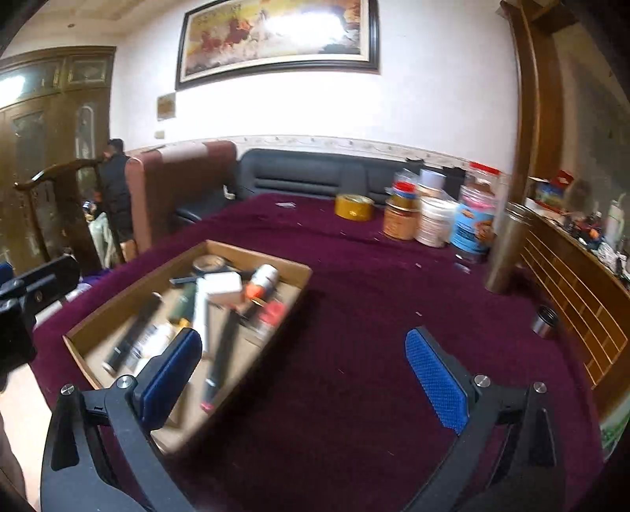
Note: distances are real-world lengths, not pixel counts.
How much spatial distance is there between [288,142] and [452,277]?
64.38 inches

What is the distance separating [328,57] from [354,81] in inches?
10.75

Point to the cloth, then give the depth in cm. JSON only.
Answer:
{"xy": [354, 354], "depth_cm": 25.4}

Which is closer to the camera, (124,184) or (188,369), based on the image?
(188,369)

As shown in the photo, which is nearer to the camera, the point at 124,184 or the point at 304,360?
the point at 304,360

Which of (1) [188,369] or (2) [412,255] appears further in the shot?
(2) [412,255]

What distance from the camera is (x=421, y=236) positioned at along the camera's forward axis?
1.716 feet

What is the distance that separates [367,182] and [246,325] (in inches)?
53.76

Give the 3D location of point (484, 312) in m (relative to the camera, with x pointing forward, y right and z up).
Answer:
(0.309, 0.299, -0.088)

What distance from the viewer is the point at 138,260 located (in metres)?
0.389

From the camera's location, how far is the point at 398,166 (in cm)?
140.8

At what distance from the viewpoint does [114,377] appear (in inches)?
7.15

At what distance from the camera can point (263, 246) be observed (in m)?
0.471

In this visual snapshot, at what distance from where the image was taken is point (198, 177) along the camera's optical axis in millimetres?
1467

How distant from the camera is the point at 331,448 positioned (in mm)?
157

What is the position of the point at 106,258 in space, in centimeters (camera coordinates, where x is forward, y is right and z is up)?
(126.1, -133.0, 0.6)

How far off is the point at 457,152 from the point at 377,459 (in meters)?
1.832

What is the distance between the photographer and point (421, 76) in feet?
3.870
